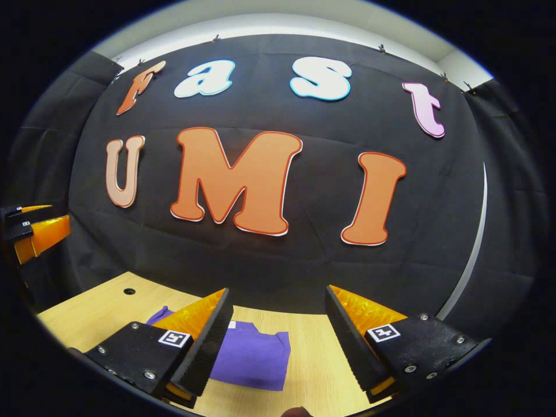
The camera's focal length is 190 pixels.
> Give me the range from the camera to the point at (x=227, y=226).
50.4 centimeters
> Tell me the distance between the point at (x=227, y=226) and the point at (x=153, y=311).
45.6 centimeters
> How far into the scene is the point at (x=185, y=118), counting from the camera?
44.2 centimeters
